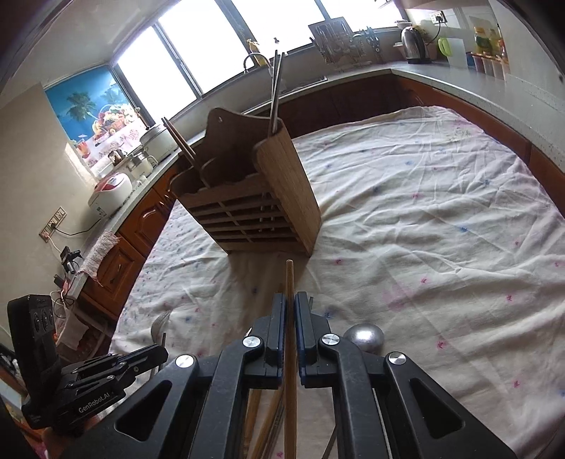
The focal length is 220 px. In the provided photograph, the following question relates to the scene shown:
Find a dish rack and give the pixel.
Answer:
(339,39)

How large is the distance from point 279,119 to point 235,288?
20.6cm

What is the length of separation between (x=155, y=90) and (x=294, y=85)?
1489 mm

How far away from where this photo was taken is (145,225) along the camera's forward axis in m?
1.01

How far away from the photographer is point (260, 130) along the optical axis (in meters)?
0.21

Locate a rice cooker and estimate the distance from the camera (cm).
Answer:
(109, 192), 95.6 cm

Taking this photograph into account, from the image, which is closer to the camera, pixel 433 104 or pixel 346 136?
pixel 346 136

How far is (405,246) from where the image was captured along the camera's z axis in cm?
20.3

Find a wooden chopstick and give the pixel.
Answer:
(290,275)

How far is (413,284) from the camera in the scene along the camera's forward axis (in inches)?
6.84

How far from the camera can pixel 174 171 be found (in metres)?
1.27

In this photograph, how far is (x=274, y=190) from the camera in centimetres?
19.1

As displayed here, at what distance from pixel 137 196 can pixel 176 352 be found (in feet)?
3.53

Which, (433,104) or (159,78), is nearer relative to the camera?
(433,104)

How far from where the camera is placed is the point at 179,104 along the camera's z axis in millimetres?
1655

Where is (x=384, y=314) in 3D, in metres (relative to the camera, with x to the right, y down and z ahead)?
(0.085, 0.063, 0.170)

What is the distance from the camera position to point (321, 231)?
0.27 m

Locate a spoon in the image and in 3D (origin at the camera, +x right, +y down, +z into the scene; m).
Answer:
[364, 337], at (0.065, 0.080, 0.161)

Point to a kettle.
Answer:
(414,43)

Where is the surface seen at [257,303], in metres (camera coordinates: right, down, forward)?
(-0.033, 0.069, 0.237)

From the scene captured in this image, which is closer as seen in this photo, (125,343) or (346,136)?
(125,343)

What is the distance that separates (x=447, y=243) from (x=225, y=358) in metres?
0.22

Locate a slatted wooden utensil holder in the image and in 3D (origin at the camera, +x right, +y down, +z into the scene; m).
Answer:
(254, 198), at (-0.032, -0.043, 0.208)
